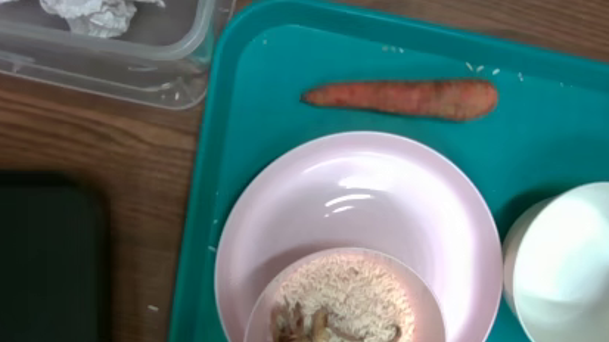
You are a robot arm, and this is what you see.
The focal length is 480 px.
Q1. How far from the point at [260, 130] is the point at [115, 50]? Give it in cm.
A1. 11.2 cm.

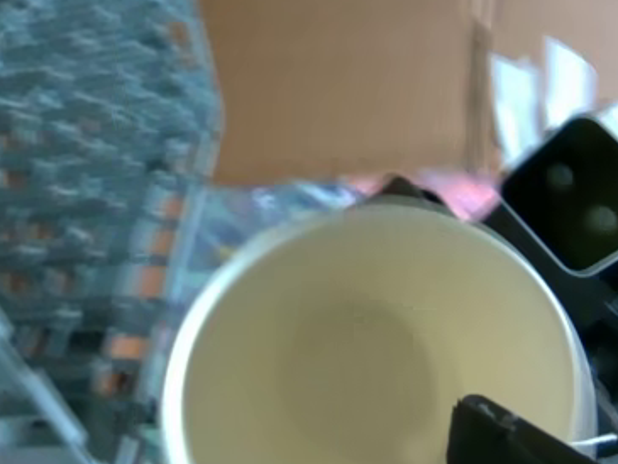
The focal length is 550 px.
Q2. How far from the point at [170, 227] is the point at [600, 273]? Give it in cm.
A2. 39.6 cm.

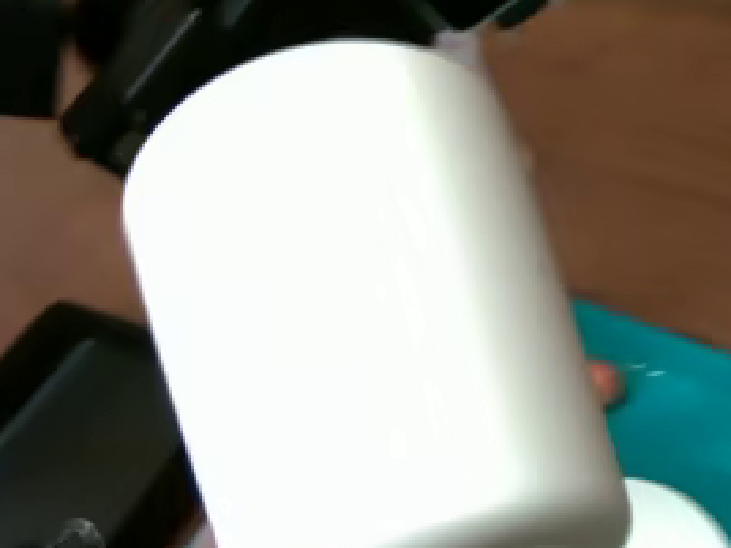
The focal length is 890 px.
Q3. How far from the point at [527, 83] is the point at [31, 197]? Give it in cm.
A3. 53.7 cm.

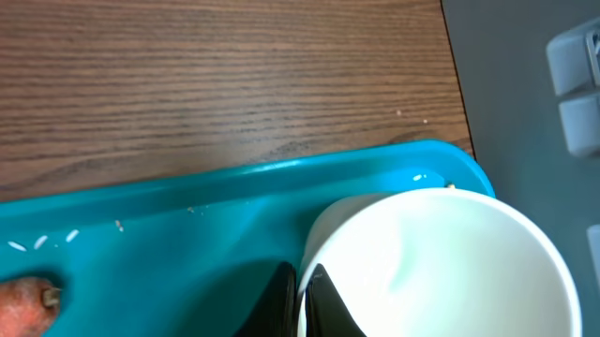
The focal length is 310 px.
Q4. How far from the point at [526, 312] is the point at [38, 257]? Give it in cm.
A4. 19.4 cm.

